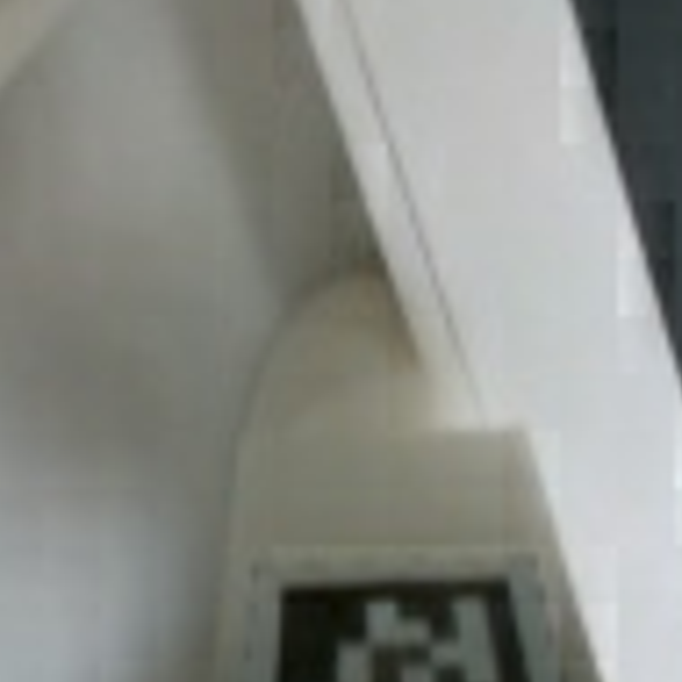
> How far from the camera would you say the spot at column 570, row 412 is in cm?
It's about 13.0 cm away.
> What depth does the camera see the spot at column 441, row 484 at in cm?
It's roughly 10.0 cm from the lens.
> How far back from the lens is the spot at column 534, row 477 in cm?
Somewhere near 10.1 cm.
> Q: distance between the spot at column 441, row 484 and the spot at column 570, row 412 in cm?
That's roughly 3.4 cm.
